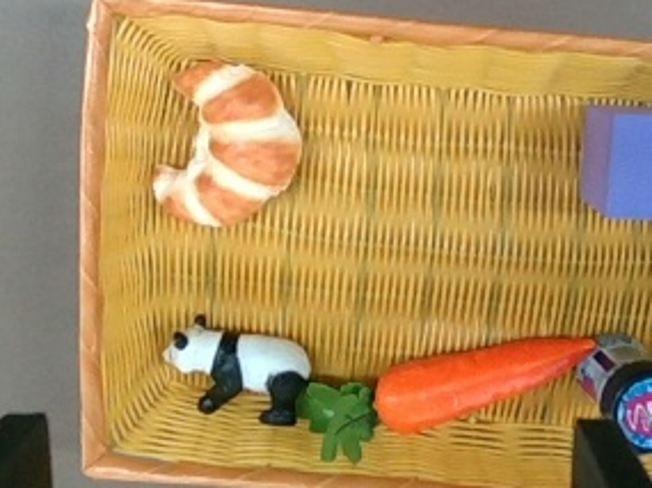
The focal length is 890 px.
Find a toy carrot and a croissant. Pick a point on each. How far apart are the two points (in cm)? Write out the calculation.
Toy carrot: at (433, 390), depth: about 54.8 cm
Croissant: at (250, 143), depth: about 51.2 cm
Offset in the image plane: about 18.8 cm
Depth offset = 54.8 - 51.2 = 3.6 cm
Distance = sqrt(offset in the image plane^2 + depth offset^2) = sqrt(18.8^2 + 3.6^2) = 19.1 cm
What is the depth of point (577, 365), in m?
0.564
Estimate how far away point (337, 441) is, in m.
0.539
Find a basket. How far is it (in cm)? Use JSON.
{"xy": [433, 227], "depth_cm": 57.0}
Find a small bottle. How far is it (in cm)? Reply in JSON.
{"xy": [641, 395], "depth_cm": 49.4}
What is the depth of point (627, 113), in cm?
50.4
